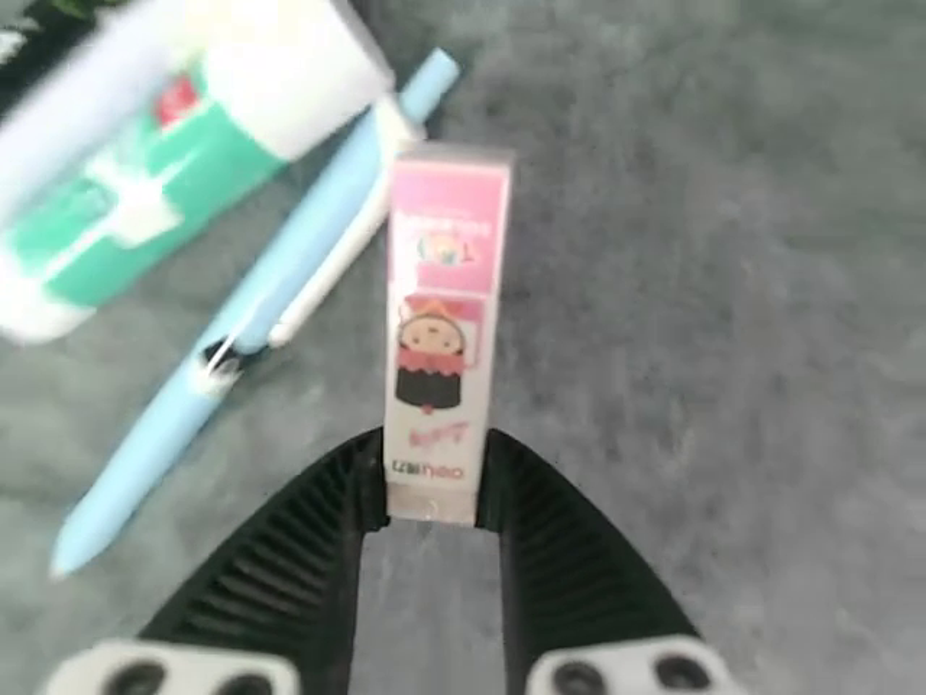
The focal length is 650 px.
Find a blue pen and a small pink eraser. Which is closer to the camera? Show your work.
Blue pen: at (342, 210), depth ~ 12.1 cm
Small pink eraser: at (452, 188), depth ~ 9.7 cm
Compare the depths: 9.7 < 12.1
Answer: small pink eraser
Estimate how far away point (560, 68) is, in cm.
11.9
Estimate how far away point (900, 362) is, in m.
0.142
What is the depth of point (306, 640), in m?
0.082
